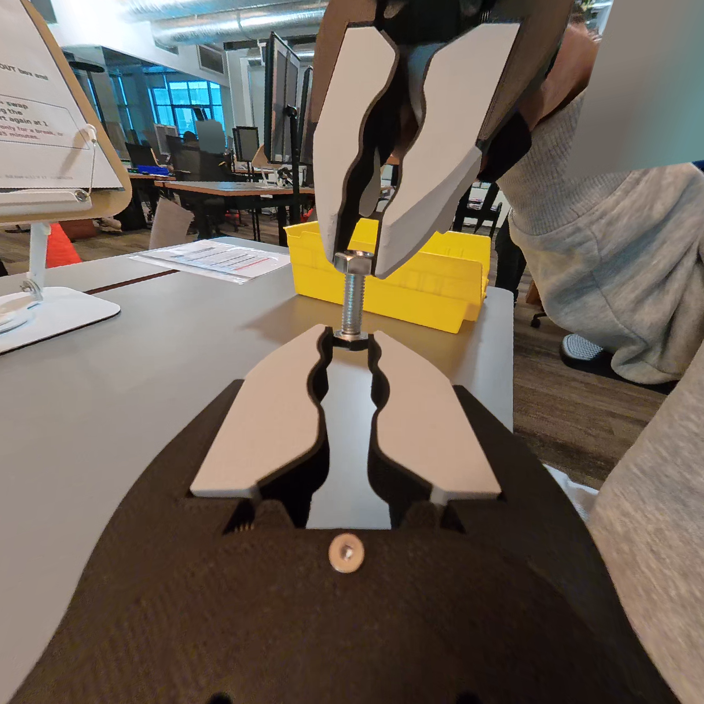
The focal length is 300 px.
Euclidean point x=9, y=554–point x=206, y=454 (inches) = 7.3
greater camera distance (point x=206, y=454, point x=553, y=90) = point x=553, y=90
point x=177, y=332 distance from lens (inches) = 14.2
